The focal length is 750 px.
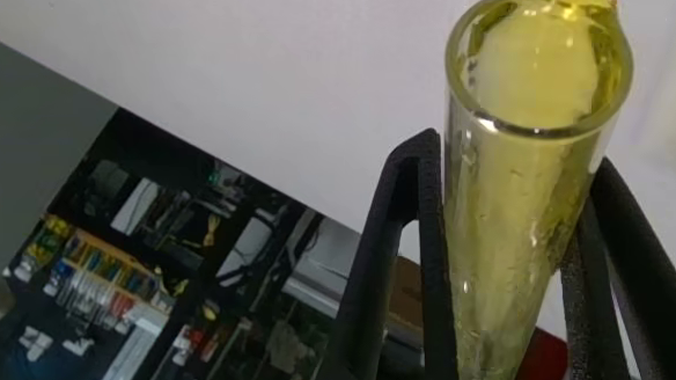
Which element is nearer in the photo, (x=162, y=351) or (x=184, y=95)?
(x=184, y=95)

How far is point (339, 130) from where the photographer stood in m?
0.34

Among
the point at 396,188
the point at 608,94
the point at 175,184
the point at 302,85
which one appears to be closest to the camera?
the point at 608,94

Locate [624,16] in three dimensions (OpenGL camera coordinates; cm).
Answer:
(6.7, 4.0, -16.7)

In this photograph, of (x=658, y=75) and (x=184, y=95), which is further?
(x=184, y=95)

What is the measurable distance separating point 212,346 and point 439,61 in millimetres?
2146

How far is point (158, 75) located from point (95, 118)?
0.56 metres

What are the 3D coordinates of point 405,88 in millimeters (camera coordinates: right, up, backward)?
(25, 36, -266)

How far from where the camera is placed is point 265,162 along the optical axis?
1.497 feet

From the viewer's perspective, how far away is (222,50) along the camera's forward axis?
0.33 m

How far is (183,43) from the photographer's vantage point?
350 millimetres

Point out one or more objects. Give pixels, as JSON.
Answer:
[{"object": "tube", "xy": [528, 123]}]

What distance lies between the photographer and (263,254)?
2258 millimetres

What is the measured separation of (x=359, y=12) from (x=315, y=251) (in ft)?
8.61

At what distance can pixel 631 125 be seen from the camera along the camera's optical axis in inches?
8.04

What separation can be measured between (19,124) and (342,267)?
205.1 centimetres

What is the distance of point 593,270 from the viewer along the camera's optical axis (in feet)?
0.32

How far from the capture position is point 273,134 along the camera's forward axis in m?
0.40
